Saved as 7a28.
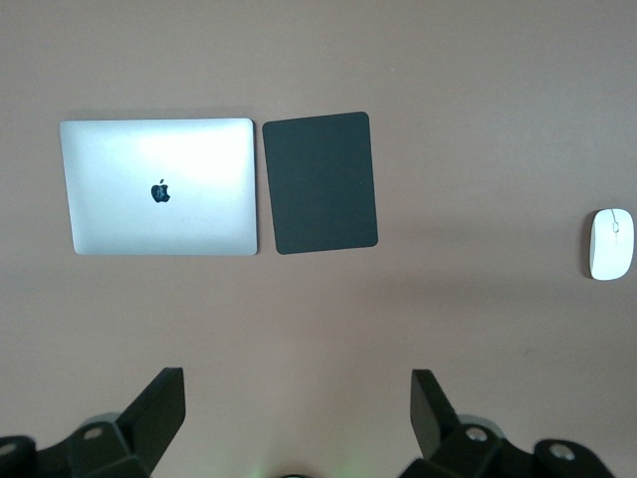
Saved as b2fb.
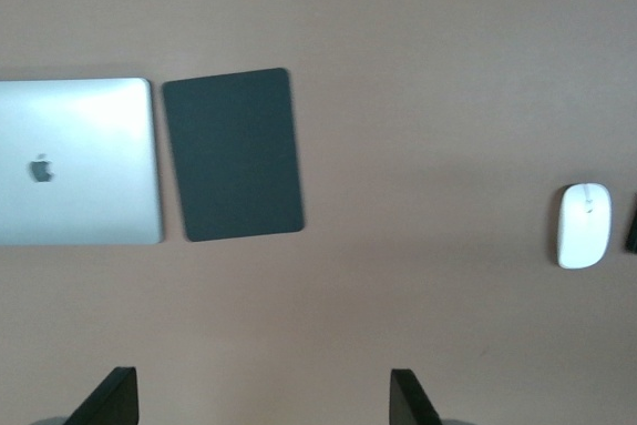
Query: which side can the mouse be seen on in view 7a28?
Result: Right
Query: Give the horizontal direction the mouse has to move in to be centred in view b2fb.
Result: Left
